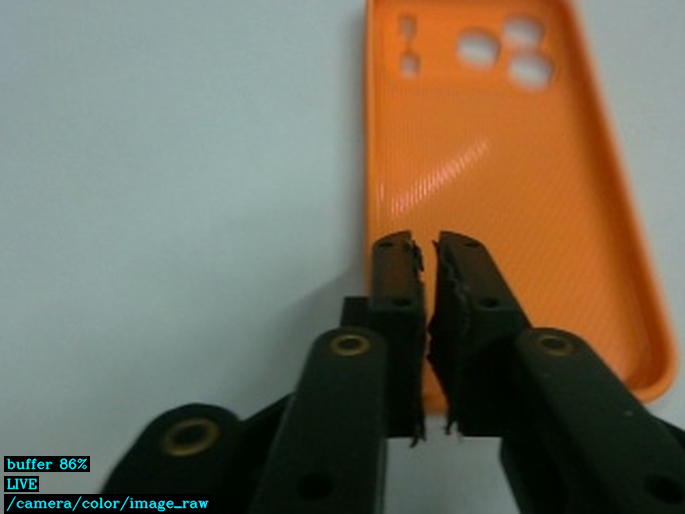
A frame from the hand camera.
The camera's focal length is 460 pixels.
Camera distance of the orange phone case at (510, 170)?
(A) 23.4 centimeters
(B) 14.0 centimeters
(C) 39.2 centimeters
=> B
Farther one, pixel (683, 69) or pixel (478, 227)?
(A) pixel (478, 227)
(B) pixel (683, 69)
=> B
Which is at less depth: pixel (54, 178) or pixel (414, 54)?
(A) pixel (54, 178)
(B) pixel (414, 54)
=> A
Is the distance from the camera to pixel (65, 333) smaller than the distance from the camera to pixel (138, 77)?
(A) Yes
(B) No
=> A
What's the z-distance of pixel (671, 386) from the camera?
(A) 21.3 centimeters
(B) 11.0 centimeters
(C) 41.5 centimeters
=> B
